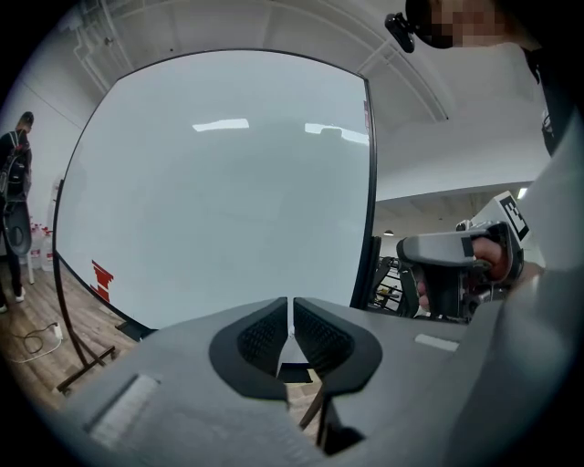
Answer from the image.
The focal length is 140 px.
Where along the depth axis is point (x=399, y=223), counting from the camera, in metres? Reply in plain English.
The distance between the lens and point (x=399, y=223) is 4.299 m.
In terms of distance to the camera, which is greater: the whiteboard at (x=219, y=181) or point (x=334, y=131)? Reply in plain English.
In terms of distance to the camera, between the whiteboard at (x=219, y=181) and point (x=334, y=131) the larger belongs to point (x=334, y=131).
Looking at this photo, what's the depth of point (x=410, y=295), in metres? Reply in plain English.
The camera is separated from point (x=410, y=295) by 1.167 m.
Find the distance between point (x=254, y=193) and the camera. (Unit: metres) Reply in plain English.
The estimated depth of point (x=254, y=193) from the camera is 0.238 m.
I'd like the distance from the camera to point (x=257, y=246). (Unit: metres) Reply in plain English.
In camera coordinates, point (x=257, y=246) has a depth of 0.238 m.
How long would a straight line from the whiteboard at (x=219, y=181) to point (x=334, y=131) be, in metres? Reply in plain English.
The estimated distance from point (x=334, y=131) to the whiteboard at (x=219, y=181) is 0.274 m.
